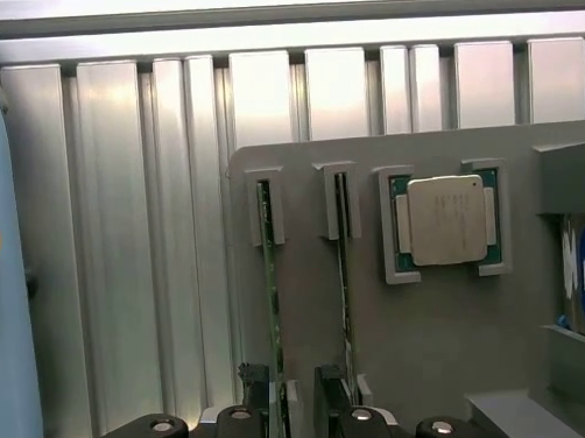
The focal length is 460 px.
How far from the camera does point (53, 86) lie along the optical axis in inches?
9.29

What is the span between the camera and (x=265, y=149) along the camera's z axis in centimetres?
23.8

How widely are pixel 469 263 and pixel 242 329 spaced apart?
0.124m

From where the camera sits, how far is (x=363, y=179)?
0.239 metres

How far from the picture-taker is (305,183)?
238mm

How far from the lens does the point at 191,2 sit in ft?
0.788

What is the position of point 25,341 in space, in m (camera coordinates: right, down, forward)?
(-0.124, 0.057, 0.205)

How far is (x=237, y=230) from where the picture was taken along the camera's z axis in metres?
0.242

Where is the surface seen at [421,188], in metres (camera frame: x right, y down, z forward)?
(0.063, -0.015, 0.228)

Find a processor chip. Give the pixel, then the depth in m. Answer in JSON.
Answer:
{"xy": [448, 219], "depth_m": 0.229}

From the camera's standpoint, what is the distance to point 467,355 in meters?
0.245

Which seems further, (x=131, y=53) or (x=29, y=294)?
(x=131, y=53)

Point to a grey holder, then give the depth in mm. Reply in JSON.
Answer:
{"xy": [425, 348], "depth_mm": 243}

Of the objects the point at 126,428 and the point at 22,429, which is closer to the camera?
the point at 126,428

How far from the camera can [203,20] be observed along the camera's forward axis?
247 mm

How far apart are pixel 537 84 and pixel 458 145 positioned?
5.7cm

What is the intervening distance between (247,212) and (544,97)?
171 mm

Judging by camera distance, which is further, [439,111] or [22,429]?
[439,111]

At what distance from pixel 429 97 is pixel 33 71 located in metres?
0.209
